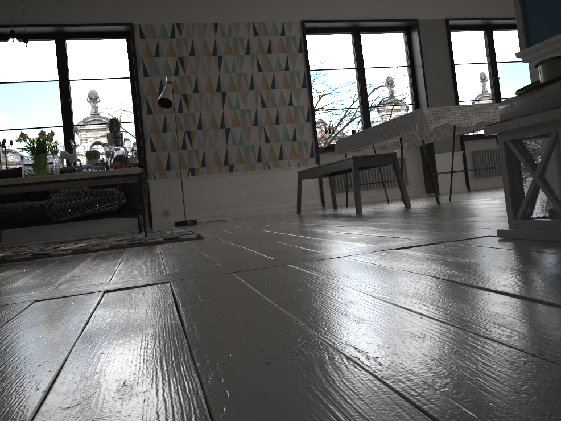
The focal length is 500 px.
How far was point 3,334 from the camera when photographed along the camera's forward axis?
2.88 feet

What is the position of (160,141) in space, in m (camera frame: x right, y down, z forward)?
(-1.54, -0.88, 6.40)

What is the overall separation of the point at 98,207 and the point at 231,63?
119 inches

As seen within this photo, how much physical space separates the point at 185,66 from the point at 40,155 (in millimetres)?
3302

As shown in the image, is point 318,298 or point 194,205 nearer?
point 318,298

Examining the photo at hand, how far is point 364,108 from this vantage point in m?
7.34

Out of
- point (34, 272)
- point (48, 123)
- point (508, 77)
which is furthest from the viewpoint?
point (508, 77)

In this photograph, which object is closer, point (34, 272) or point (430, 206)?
point (34, 272)

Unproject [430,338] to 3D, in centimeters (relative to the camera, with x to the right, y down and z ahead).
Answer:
(17, 15, 60)

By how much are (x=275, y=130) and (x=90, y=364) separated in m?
6.29

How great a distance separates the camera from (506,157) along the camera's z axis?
1.41m

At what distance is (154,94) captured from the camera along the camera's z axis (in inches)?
251

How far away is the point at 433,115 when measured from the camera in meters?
4.02

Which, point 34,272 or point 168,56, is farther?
point 168,56

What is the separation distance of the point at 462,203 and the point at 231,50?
4070 millimetres

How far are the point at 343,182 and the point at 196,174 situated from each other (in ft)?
7.09

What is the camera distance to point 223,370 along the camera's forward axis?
0.57 meters

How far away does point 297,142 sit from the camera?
22.5ft

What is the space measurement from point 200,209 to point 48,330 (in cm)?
570

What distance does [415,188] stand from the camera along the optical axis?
763 cm

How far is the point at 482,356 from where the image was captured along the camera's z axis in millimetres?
519

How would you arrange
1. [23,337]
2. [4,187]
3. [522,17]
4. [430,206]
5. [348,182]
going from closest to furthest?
[23,337], [522,17], [4,187], [430,206], [348,182]

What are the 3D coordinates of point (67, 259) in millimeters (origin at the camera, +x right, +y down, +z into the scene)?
(-1037, 236, 2472)
